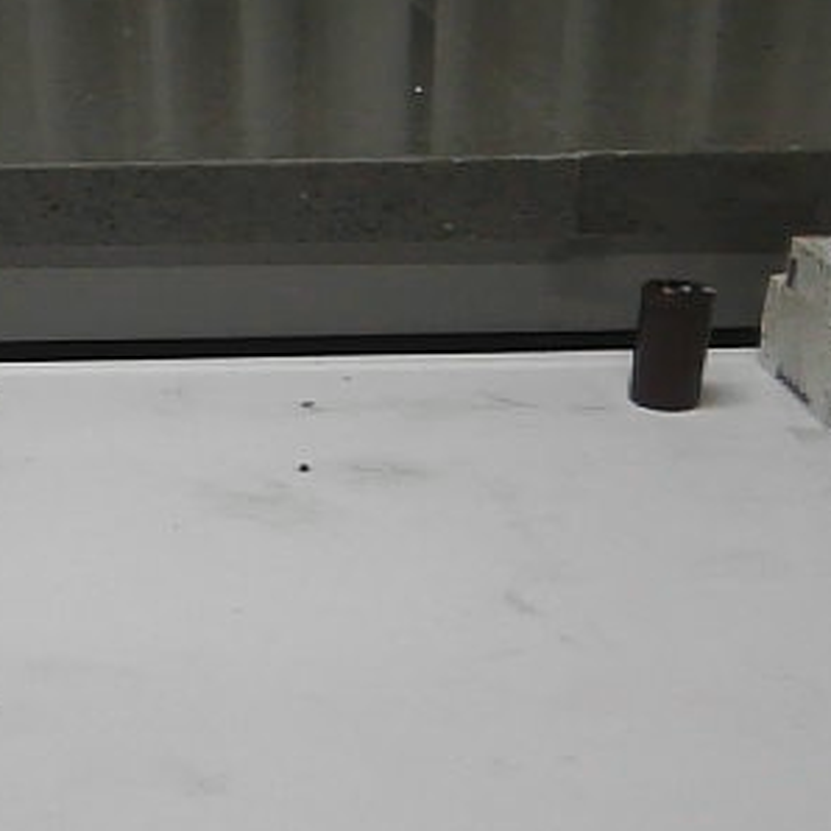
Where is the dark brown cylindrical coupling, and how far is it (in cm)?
(670, 347), 57.8 cm
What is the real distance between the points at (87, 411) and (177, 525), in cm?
11.8
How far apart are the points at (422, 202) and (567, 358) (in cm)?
10.5
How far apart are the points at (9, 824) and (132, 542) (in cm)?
15.7
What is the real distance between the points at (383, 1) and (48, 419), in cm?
75.4
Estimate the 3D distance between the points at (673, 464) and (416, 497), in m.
0.109
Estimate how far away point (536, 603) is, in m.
0.452
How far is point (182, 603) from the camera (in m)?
0.458
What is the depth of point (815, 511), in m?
0.510
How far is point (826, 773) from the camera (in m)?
0.369
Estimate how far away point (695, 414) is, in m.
0.589
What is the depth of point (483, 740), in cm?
38.5
